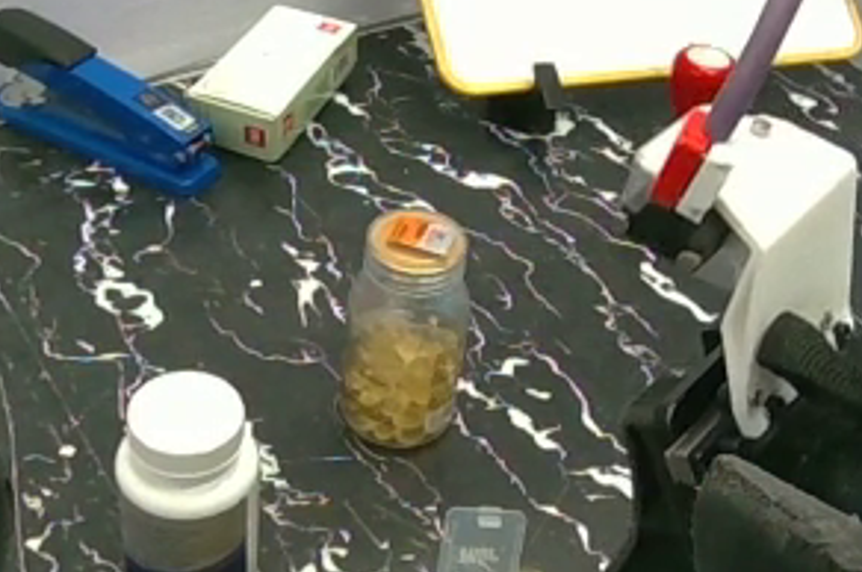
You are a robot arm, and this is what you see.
[INFO] the box located at <273, 81> width estimate: 6.4 cm
[INFO] farther object (the bottle located at <187, 470> | the blue stapler): the blue stapler
